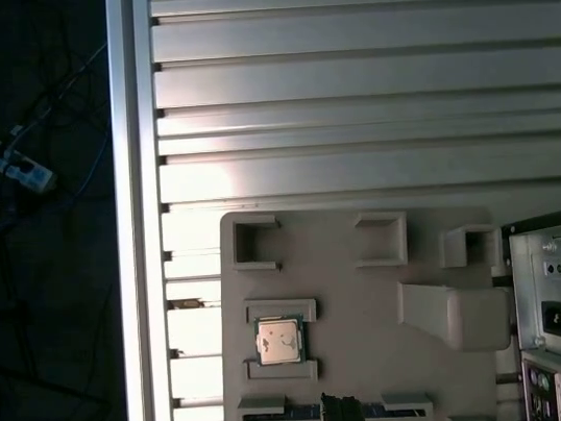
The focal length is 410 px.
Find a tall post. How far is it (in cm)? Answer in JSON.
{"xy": [454, 314], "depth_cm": 19.3}
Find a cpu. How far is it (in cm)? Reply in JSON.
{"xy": [278, 340], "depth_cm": 31.5}
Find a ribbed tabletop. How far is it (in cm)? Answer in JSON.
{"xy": [343, 125], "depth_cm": 34.3}
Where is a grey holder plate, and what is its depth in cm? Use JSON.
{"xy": [343, 262], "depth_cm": 33.1}
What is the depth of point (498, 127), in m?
0.344
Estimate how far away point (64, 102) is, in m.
1.166
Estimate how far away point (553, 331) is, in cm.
30.1
